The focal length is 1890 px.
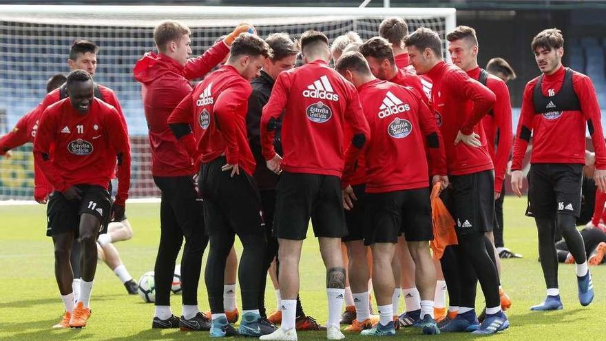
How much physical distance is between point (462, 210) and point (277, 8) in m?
10.8

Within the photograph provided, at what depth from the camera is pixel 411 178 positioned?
13023mm

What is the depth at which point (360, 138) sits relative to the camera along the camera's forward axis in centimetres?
1266

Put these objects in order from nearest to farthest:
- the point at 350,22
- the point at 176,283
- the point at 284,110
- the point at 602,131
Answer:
the point at 284,110 → the point at 602,131 → the point at 176,283 → the point at 350,22

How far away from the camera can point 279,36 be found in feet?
45.5

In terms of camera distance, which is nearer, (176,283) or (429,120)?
(429,120)

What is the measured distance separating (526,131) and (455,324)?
12.0 feet

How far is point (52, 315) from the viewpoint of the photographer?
53.5ft

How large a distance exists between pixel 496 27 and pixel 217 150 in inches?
1977

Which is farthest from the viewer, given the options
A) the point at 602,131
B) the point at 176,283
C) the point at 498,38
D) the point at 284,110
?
the point at 498,38

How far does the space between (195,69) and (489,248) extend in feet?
9.57

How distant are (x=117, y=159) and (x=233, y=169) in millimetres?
2715

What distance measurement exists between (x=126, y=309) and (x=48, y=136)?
2586mm

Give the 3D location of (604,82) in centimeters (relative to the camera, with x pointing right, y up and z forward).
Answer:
(1040, 304, 6531)

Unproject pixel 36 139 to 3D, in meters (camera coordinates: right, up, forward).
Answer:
(-2.08, 0.24, 14.79)

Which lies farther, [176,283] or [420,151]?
[176,283]

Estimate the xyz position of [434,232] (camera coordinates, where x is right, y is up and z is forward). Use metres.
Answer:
(0.94, -0.44, 13.49)

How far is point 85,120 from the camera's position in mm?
14805

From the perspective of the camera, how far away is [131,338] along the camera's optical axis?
13.6 m

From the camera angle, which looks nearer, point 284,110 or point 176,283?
point 284,110

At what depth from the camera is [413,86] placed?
14070 mm

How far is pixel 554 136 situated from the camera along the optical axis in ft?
53.6

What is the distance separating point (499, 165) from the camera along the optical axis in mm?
14547
